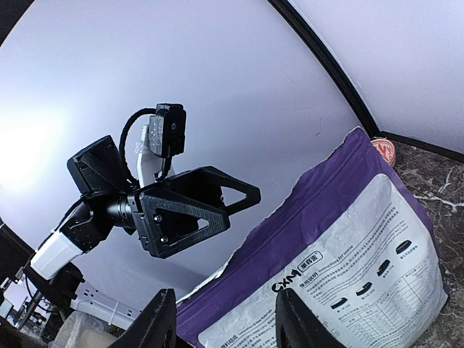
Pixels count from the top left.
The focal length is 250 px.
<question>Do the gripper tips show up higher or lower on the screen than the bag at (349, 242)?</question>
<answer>The gripper tips are lower in the image.</answer>
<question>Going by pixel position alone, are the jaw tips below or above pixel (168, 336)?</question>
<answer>In the camera image, the jaw tips are above pixel (168, 336).</answer>
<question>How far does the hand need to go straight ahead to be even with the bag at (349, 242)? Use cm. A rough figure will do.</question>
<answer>Roughly 8 centimeters ahead of the tips.</answer>
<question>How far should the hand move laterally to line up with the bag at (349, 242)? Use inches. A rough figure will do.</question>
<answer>4 inches right.</answer>
